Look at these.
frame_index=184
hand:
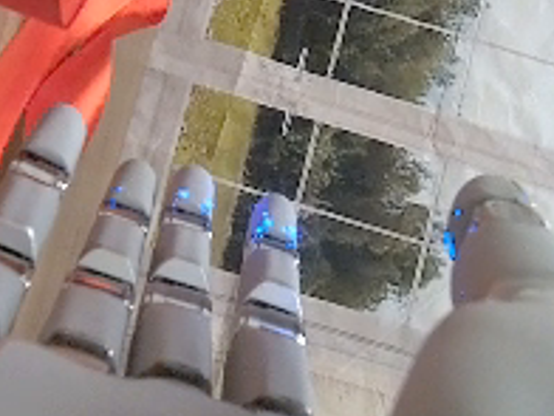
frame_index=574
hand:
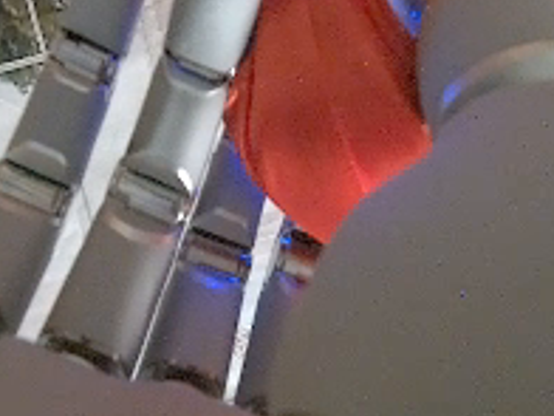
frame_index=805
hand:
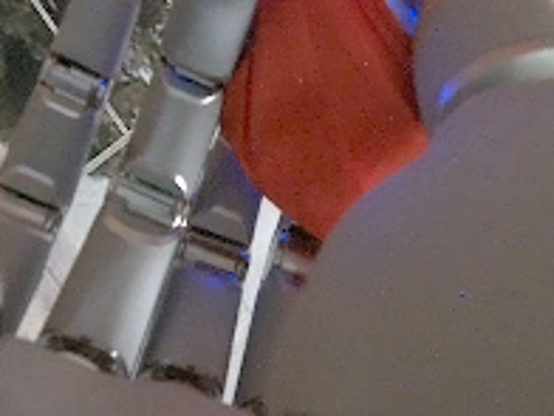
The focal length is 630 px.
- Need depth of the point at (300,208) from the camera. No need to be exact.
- The depth is 12 centimeters.
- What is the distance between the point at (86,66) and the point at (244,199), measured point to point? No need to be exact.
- Around 4 centimeters.
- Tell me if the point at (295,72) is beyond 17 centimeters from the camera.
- No
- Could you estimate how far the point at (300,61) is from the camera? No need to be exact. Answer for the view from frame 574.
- 11 centimeters from the camera.
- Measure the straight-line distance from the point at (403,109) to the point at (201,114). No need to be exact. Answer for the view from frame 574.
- Best guess: 4 centimeters.
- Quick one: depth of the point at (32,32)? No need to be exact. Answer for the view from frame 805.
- I'd estimate 44 centimeters.
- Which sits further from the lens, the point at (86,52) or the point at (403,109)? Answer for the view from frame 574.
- The point at (86,52) is the more distant one.
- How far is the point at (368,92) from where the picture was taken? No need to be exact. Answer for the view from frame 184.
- Looks like 62 centimeters.
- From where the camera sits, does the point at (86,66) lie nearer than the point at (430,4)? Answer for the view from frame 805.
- No
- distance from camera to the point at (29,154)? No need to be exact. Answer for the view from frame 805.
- Looks like 12 centimeters.
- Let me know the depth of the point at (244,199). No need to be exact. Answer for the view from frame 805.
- About 14 centimeters.
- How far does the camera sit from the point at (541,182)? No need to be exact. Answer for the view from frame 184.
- Its depth is about 63 centimeters.
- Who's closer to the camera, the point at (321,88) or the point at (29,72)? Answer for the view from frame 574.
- The point at (321,88) is nearer.
